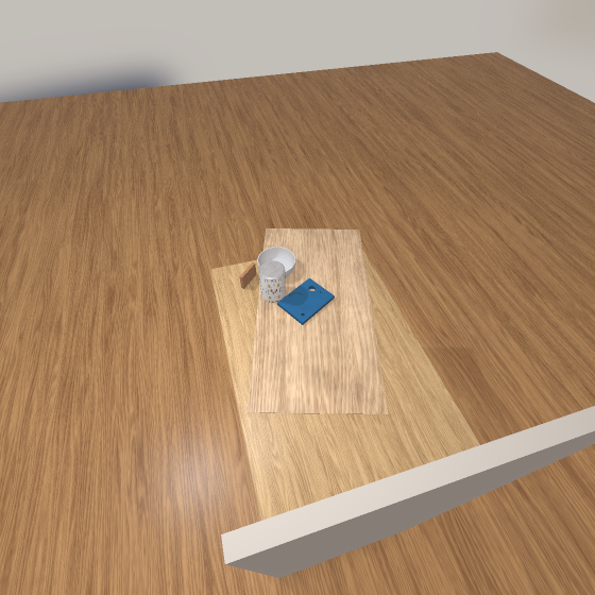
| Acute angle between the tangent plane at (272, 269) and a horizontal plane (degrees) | 0 |
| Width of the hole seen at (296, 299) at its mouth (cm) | 5.2 |
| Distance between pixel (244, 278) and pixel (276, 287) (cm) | 12.3 |
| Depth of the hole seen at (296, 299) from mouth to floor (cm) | 0.4 |
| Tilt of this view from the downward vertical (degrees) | 39 |
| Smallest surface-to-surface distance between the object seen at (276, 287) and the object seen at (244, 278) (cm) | 5.2 |
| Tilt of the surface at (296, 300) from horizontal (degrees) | 2 |
